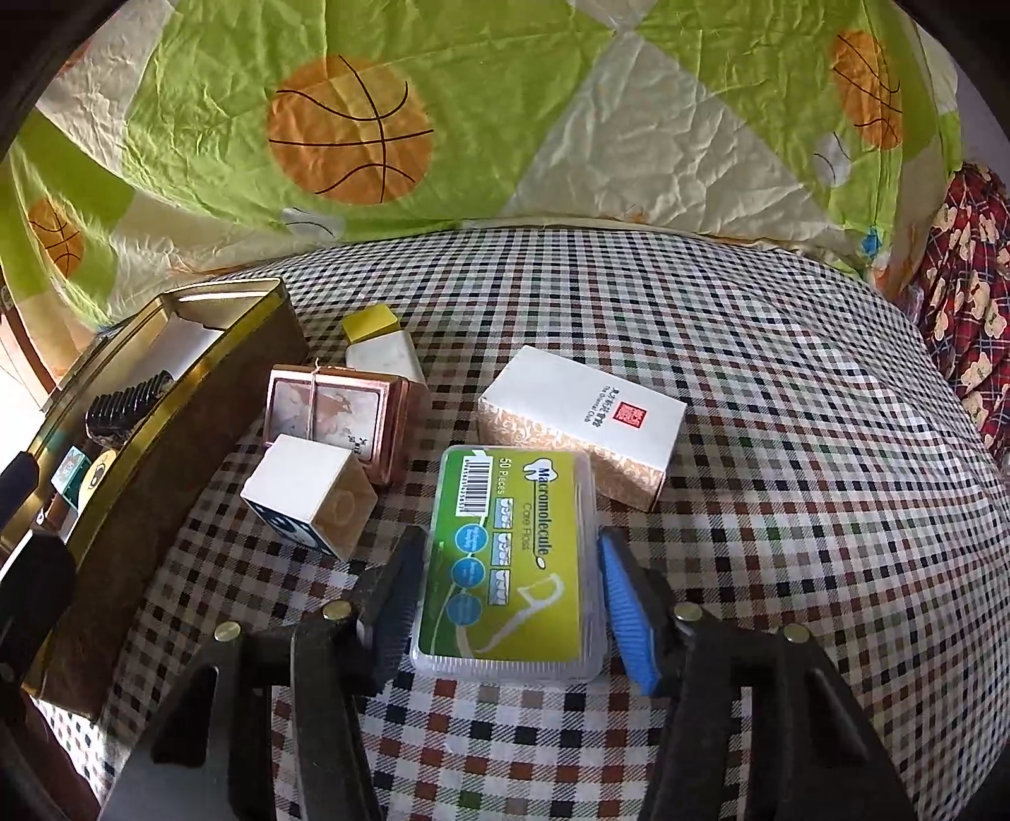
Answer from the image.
A grasp on the green label requires a jaw opening of about 42 millimetres.
The depth of the green label is 103 millimetres.
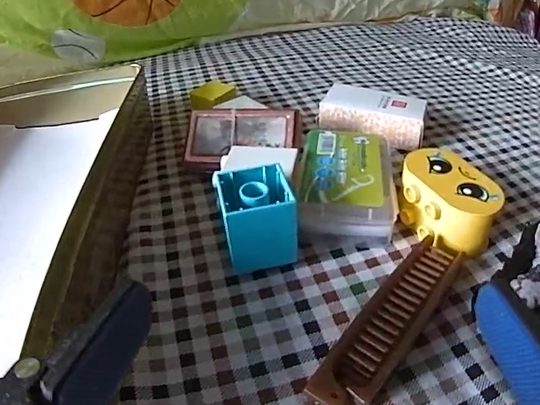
A grasp on the blue block seen at (x=258, y=199) requires a jaw opening of about 31 millimetres.
The depth of the blue block seen at (x=258, y=199) is 169 millimetres.
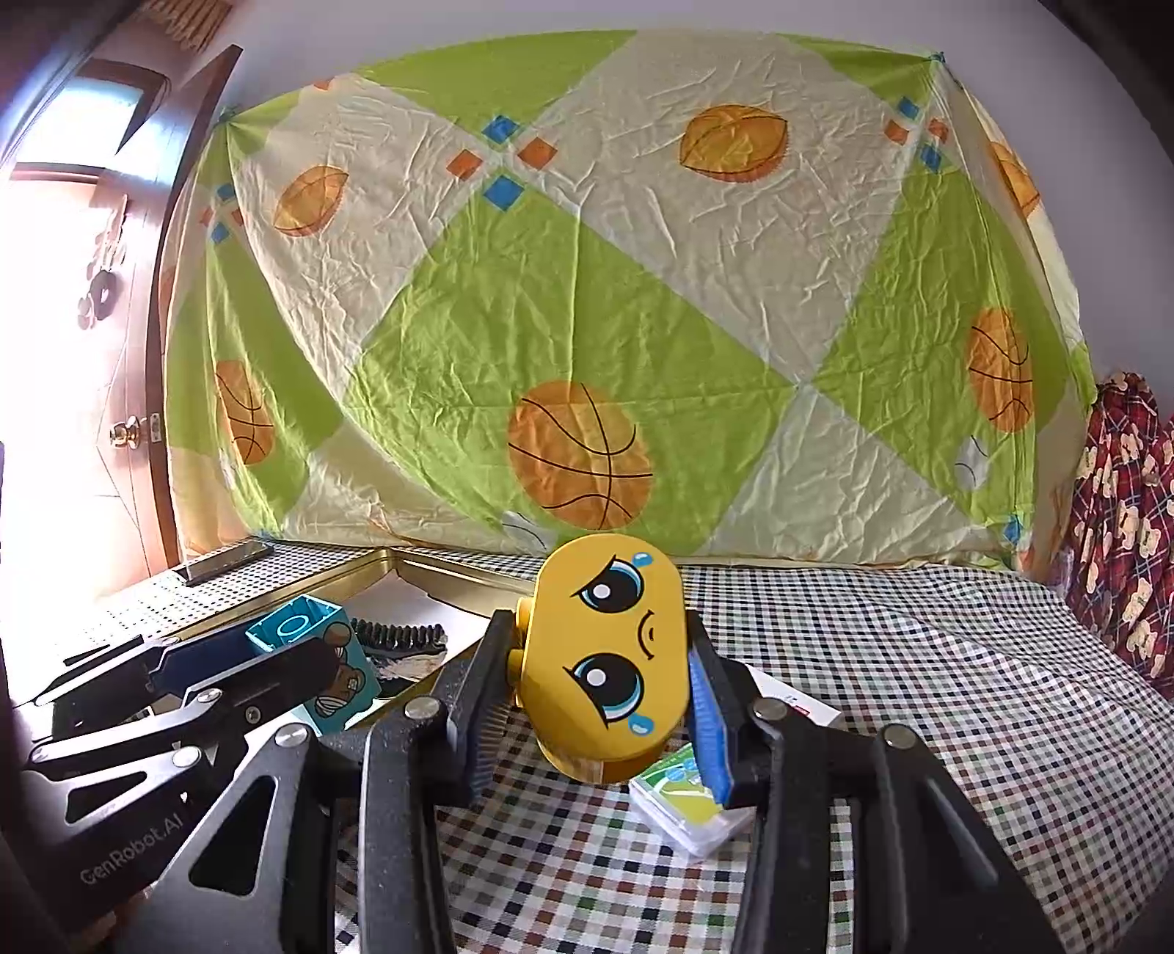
A grasp on the yellow face block seen at (x=605, y=654) requires a jaw opening of about 37 millimetres.
The depth of the teal block seen at (x=307, y=617) is 132 millimetres.
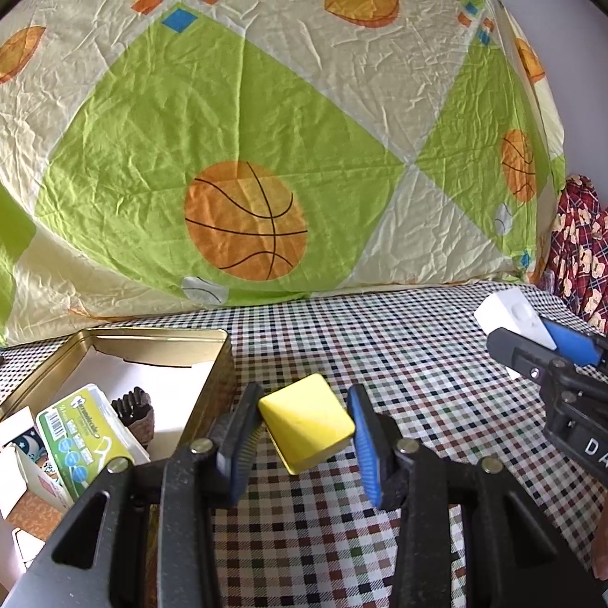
A grasp on the yellow block requires a jaw opening of about 28 millimetres.
The depth of the yellow block is 98 millimetres.
